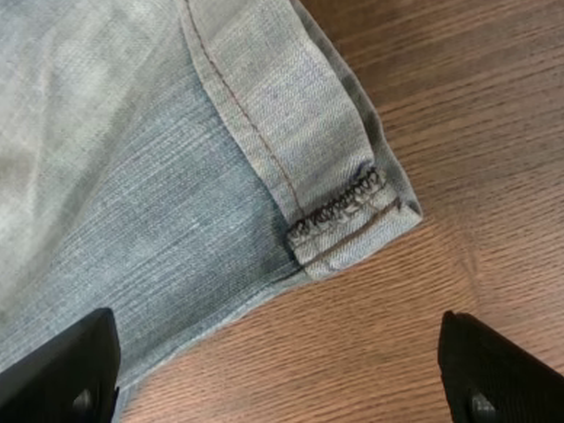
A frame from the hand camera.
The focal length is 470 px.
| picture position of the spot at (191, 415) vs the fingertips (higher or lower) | Lower. |
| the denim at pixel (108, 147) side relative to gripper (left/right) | Left. |
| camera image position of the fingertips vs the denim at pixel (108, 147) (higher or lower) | Lower. |
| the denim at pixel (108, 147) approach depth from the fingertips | 8.5 cm. |
